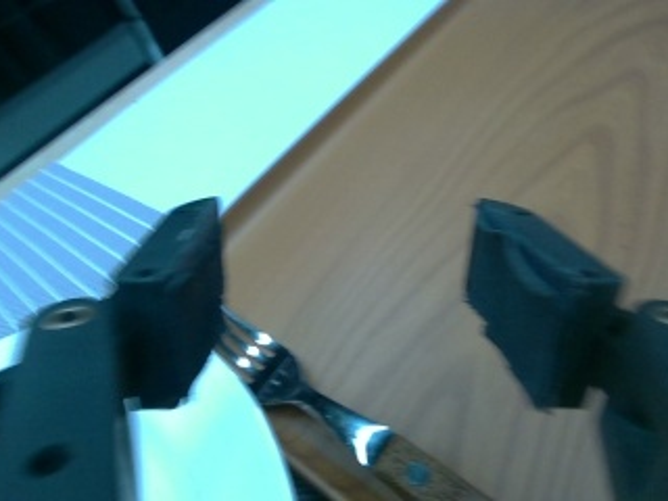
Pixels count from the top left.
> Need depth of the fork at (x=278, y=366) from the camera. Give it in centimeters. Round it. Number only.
17
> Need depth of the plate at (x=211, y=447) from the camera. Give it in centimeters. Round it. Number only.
13
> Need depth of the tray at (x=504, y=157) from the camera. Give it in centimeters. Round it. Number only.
22
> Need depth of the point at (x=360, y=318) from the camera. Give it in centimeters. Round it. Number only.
18
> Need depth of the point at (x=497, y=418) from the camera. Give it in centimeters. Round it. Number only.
14
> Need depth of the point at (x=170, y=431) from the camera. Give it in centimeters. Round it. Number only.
14
